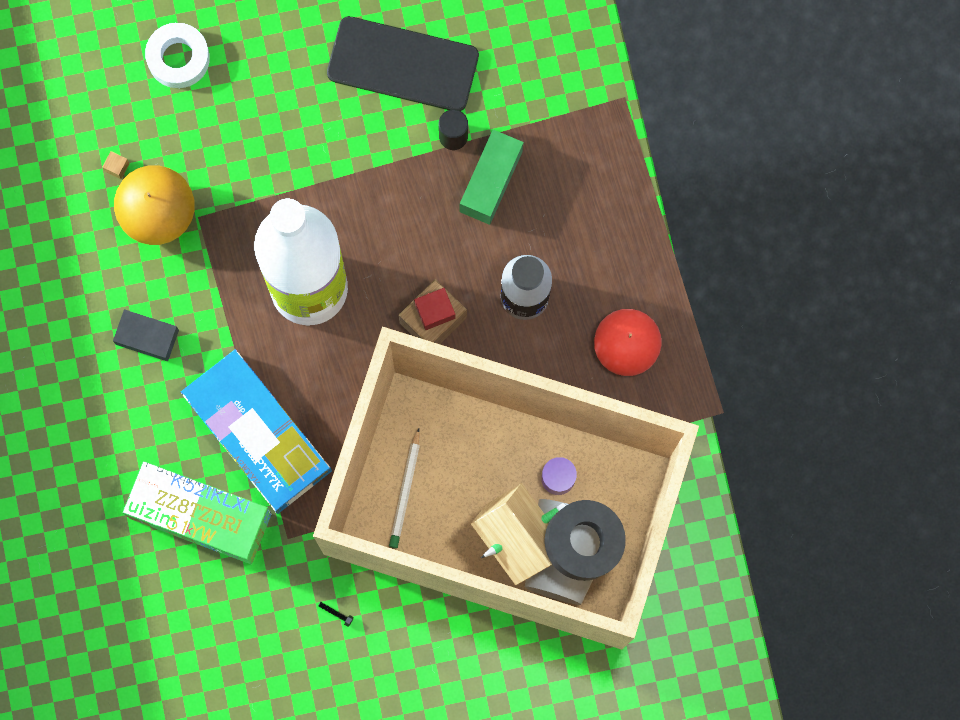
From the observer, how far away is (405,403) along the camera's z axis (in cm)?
237.4

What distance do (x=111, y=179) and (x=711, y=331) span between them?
1.104 metres

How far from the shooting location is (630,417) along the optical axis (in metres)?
2.210

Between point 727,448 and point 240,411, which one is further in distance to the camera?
point 727,448

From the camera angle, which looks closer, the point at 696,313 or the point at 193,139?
the point at 193,139

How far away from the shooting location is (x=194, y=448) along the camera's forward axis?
2368 millimetres

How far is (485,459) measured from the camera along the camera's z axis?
93.11 inches

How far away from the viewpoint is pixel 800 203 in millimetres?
3309

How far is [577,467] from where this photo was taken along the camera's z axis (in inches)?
93.08

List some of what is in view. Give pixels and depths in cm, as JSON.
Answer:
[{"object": "cylinder", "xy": [558, 476], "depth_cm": 233.2}, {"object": "bottle", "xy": [526, 287], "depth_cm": 228.4}]

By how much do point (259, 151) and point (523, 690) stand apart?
0.590m

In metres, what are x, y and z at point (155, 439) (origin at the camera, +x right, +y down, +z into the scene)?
(-0.314, 0.077, 2.370)

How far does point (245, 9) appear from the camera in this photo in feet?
8.027

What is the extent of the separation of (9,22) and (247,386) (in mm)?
448

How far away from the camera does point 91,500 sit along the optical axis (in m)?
2.359

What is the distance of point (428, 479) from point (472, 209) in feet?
0.871

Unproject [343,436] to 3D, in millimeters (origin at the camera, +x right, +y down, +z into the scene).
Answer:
(-132, 74, 2371)
